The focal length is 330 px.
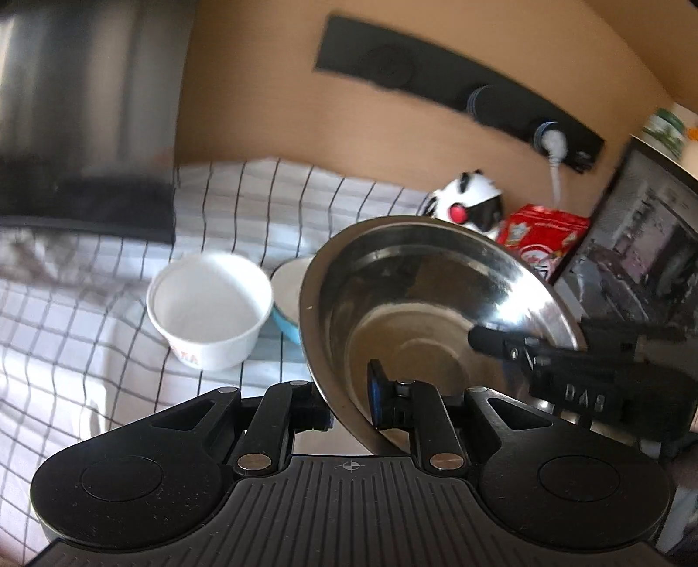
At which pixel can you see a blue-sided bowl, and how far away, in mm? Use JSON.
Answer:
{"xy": [286, 301], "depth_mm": 391}

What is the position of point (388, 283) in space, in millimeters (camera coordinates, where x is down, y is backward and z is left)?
(-2, -180, -21)

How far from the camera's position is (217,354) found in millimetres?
309

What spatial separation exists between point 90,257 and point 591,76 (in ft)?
2.753

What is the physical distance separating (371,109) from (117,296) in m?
0.409

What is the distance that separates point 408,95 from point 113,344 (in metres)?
0.476

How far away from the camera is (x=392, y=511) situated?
4.7cm

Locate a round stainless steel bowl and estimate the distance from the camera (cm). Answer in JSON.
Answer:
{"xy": [419, 305], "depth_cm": 18.8}

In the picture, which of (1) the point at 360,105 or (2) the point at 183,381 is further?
(1) the point at 360,105

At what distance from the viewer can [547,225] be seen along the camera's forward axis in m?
0.402

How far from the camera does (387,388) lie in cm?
10.3

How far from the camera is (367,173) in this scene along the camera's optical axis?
453mm

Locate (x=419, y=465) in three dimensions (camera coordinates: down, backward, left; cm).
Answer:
(3.8, -6.1, -1.5)

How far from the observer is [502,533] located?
0.039 m

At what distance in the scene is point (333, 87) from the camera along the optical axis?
362 millimetres

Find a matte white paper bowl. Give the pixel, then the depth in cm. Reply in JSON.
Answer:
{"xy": [210, 305], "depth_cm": 41.1}

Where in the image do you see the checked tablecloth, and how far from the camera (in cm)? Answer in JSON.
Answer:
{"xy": [87, 332], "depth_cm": 28.1}

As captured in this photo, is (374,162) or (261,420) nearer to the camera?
(261,420)

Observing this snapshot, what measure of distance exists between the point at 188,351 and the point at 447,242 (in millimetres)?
259

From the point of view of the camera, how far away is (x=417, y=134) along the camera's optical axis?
16.39 inches

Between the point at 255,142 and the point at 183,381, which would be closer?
the point at 183,381
